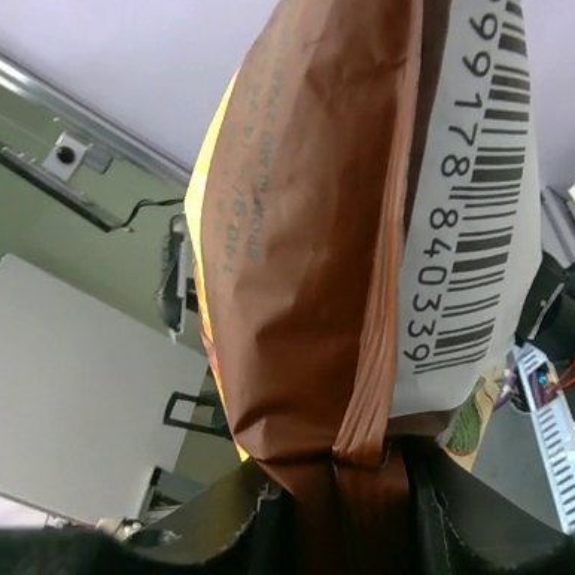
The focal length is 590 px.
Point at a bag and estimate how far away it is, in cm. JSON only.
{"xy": [361, 206], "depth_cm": 9.2}
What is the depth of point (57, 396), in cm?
255.2
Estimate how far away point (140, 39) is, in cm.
69.1
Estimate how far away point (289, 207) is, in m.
0.093
